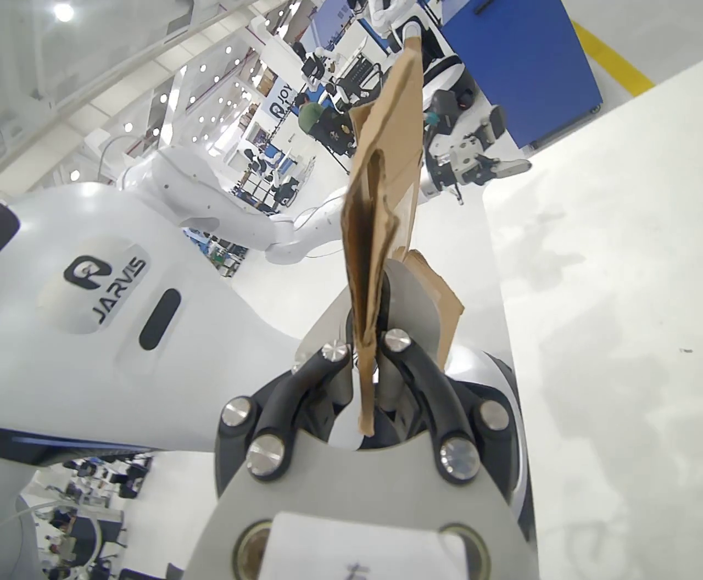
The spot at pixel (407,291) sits 0.10 meters from the camera.
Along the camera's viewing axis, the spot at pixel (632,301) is 0.35 meters out.
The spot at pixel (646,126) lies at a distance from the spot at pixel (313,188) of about 4.46 meters.
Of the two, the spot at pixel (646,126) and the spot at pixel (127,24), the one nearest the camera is the spot at pixel (646,126).
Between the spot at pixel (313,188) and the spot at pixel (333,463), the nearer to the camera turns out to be the spot at pixel (333,463).
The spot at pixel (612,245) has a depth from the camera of 0.40 meters.
